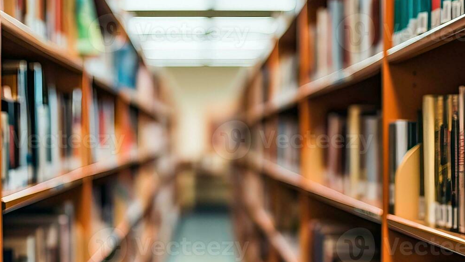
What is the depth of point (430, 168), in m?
0.990
